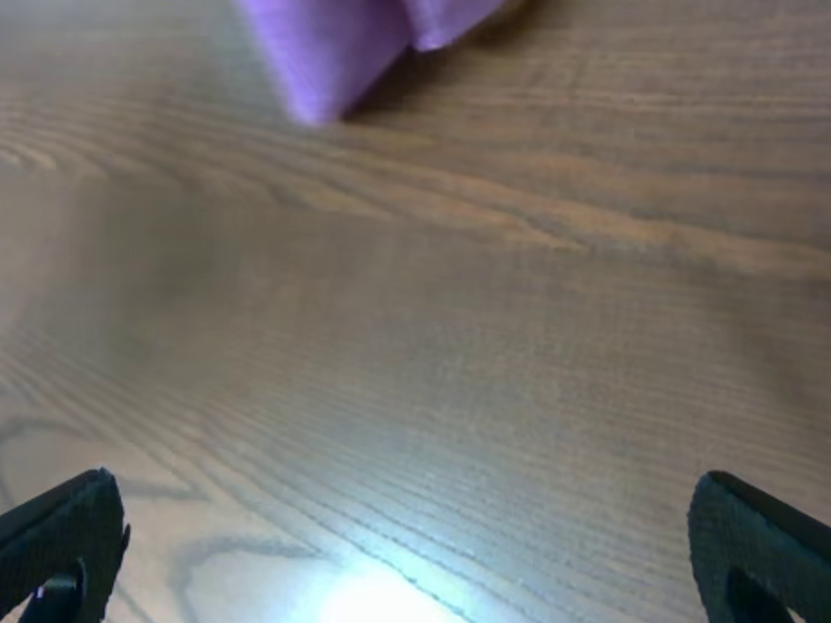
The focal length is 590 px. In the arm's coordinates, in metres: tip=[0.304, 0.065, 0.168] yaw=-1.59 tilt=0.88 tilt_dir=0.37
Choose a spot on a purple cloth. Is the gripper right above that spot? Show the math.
Purple cloth: pixel (336, 26)
Going straight down, the gripper lands at: (574, 521)
Gap right in the image: about -0.091 m
Gap up in the image: about 0.252 m
Image right, in the arm's axes = (cos(yaw), sin(yaw)) = (cos(-1.59), sin(-1.59)) = (-0.019, -1.000)
Image up, in the arm's axes = (-sin(yaw), cos(yaw)) = (1.000, -0.019)
Move = gap right * image right + gap up * image up = -0.091 * (-0.019, -1.000) + 0.252 * (1.000, -0.019) = (0.254, 0.086) m
Target = tip + move = (0.304, 0.065) + (0.254, 0.086) = (0.558, 0.151) m
Length of the move = sqrt(0.254^2 + 0.086^2) = 0.268 m
Lined up (within 0.02 m)? 0.268 >= 0.02, so no
